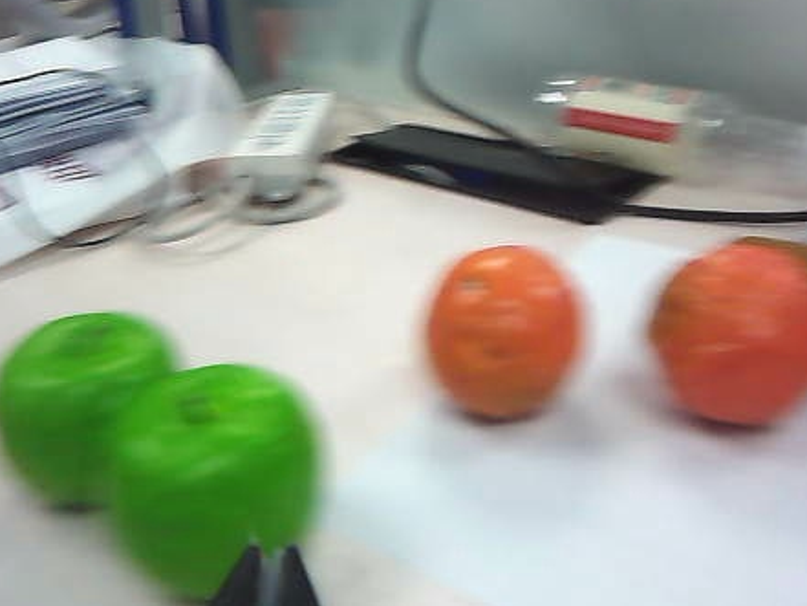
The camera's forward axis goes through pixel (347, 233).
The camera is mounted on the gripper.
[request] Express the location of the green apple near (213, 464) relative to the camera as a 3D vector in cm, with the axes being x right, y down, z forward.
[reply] (-4.4, 7.6, 27.5)
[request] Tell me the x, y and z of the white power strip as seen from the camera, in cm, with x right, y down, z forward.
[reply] (-5.2, -5.9, 62.0)
